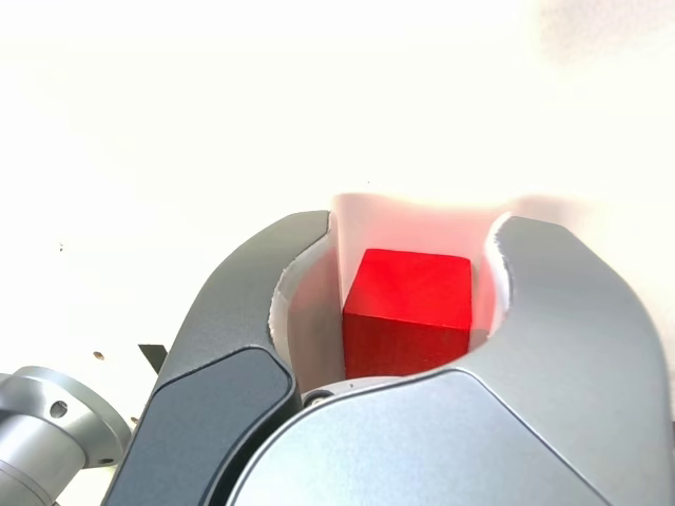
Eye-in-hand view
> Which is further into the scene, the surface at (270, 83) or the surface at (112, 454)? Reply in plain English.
Farther: the surface at (112, 454)
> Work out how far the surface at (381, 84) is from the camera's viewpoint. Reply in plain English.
Maybe 13.0 centimeters.
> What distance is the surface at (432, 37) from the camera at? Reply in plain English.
Maybe 11.9 centimeters.
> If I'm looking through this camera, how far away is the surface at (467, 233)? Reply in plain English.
Roughly 14.9 centimeters from the viewpoint.
